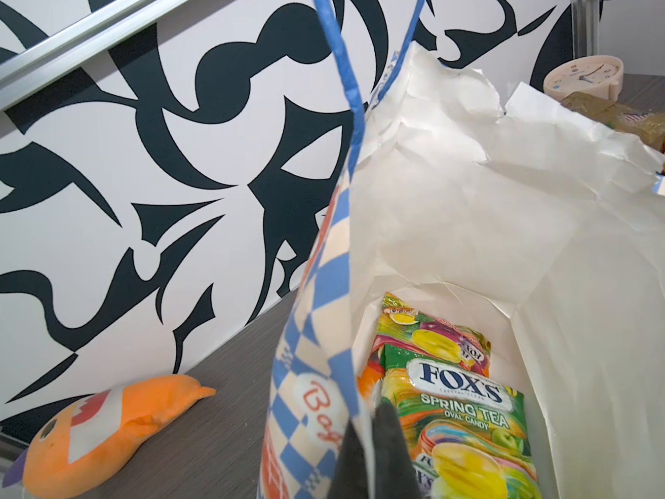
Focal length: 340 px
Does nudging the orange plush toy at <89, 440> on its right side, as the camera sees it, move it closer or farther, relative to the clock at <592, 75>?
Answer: farther
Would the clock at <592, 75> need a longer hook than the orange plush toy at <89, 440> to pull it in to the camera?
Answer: yes
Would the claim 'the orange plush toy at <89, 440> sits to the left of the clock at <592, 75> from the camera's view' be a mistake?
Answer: no
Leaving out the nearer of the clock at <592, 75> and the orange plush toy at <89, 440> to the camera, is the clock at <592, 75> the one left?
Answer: yes
